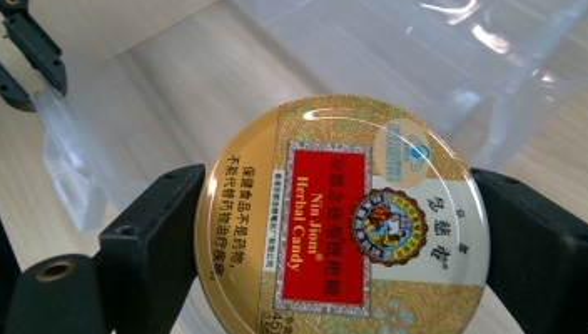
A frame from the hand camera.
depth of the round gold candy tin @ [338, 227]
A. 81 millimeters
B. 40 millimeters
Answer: A
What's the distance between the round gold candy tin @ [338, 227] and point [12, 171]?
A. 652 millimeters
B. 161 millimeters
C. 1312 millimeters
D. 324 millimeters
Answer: D
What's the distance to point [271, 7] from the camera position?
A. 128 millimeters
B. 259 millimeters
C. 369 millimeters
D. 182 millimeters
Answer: C
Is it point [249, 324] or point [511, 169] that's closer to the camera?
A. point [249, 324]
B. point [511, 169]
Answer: A
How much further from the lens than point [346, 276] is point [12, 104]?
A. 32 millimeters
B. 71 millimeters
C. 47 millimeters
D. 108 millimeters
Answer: D
